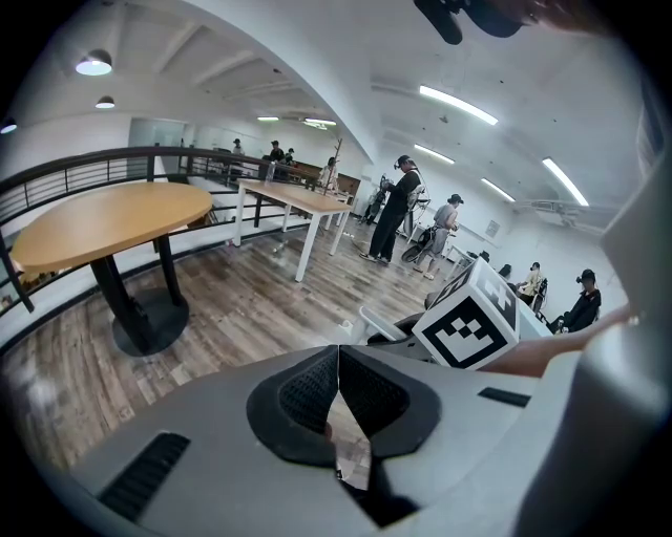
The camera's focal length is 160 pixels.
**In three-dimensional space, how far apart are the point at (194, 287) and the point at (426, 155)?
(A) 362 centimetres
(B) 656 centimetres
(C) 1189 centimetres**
(B) 656 centimetres

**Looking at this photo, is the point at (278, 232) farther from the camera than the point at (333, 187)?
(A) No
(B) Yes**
(A) No

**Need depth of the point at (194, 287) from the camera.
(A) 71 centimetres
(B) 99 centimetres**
(B) 99 centimetres

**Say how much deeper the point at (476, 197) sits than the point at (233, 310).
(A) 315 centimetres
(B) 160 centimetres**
(A) 315 centimetres

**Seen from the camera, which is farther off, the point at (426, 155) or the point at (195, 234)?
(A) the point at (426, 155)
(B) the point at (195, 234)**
(A) the point at (426, 155)

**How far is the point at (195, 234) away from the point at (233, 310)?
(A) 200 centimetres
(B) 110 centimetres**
(B) 110 centimetres

